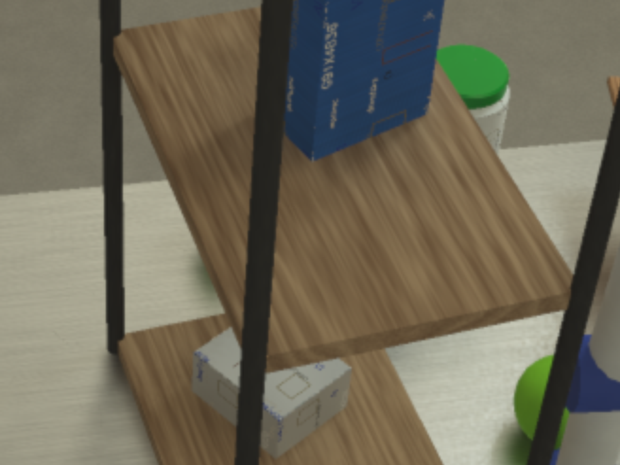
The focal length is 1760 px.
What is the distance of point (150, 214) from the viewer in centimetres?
152.0

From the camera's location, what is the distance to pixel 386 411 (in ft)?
4.447

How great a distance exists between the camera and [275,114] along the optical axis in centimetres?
85.0

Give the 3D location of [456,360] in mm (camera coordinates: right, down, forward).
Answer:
(117, 103, 1420)

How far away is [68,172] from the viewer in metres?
2.582

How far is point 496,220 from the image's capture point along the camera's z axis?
1.076 meters

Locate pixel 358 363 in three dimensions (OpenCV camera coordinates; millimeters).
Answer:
(38, 104, 1389)

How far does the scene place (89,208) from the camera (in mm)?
1520

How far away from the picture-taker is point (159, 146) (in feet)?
3.638

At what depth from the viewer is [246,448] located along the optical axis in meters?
1.022

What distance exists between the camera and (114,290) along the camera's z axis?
1348 mm
